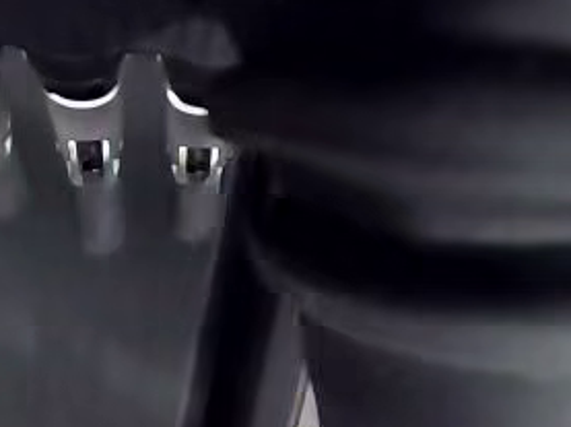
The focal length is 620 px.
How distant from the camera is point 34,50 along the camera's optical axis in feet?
0.261

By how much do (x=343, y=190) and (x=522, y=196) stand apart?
0.60 inches

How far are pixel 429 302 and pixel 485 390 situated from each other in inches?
0.44

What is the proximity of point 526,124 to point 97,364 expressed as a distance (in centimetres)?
19.8

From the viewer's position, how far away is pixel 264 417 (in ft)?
0.601

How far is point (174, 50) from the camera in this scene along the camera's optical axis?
0.249ft

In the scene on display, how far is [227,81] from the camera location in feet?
0.222

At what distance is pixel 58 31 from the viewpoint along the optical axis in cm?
7.6

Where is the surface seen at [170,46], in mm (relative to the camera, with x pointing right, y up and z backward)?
(-14, 19, -75)

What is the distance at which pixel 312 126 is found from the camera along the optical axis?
0.196 ft

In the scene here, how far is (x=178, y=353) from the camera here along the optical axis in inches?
7.93

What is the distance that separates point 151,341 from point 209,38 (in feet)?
0.510

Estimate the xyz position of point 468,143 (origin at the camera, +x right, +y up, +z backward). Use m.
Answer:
(0.014, 0.005, -0.054)

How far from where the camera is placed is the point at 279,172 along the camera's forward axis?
0.069 meters

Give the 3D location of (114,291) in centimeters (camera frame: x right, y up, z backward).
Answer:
(-6.2, -2.8, -22.0)

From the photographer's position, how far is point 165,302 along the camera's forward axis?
0.681ft
